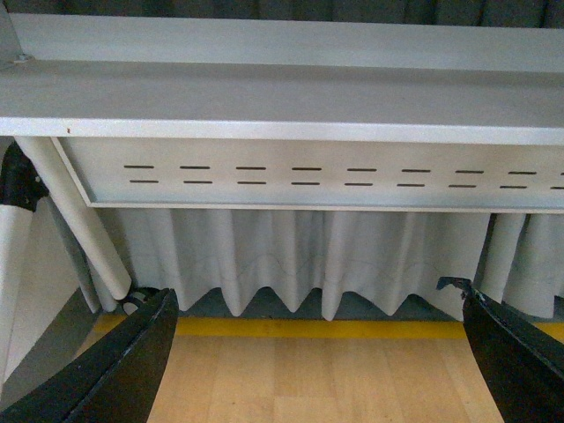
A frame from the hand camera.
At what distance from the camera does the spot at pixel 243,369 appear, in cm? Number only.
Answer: 72.8
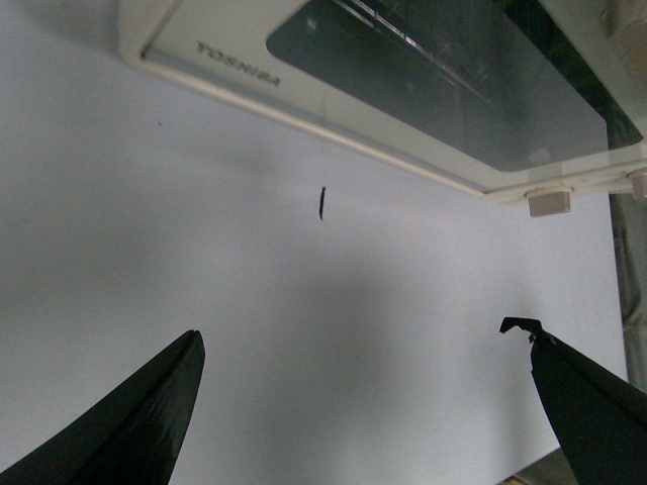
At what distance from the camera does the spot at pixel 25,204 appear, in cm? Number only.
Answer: 15.8
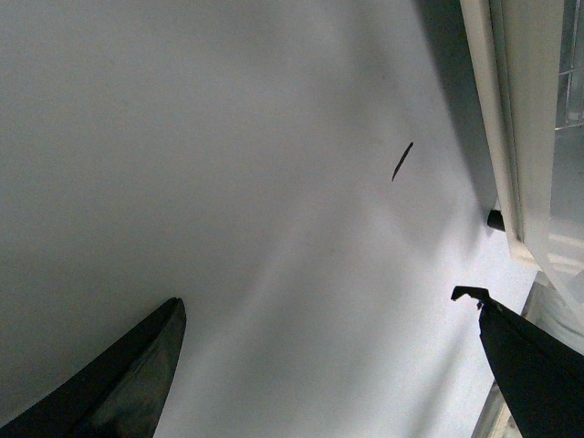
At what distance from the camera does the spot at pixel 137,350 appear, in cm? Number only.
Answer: 7.5
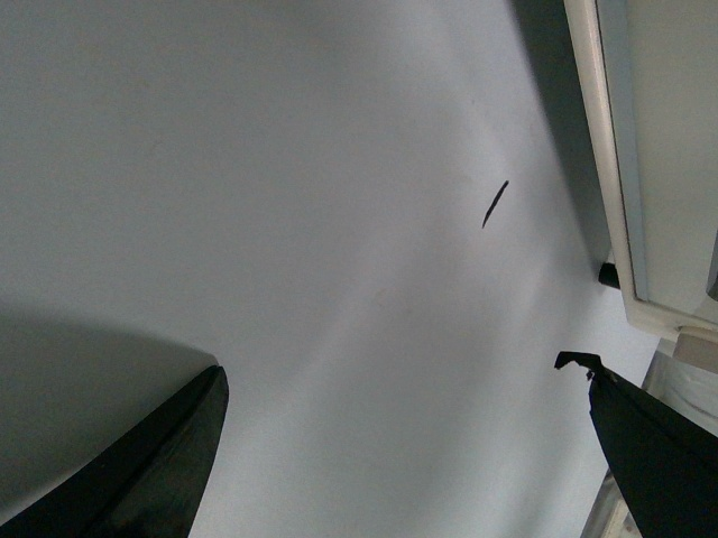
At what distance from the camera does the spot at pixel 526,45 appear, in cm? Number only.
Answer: 16.0
